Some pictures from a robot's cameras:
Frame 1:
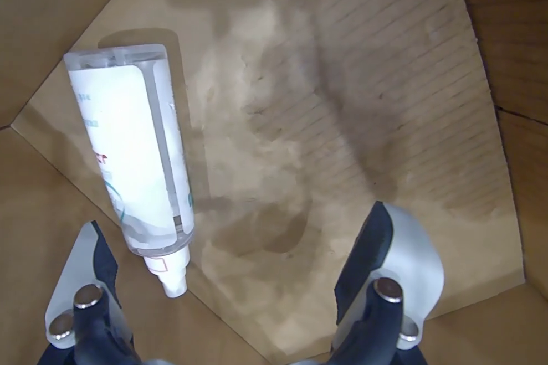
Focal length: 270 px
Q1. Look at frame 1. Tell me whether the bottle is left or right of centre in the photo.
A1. left

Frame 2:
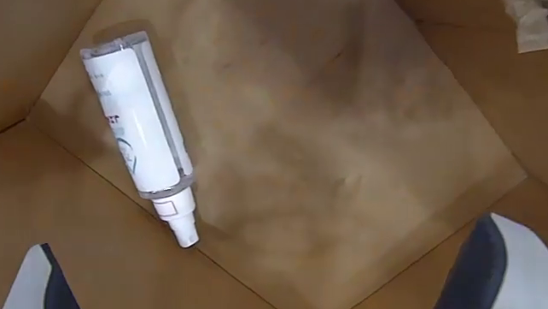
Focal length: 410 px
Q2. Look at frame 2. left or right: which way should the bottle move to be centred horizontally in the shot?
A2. right

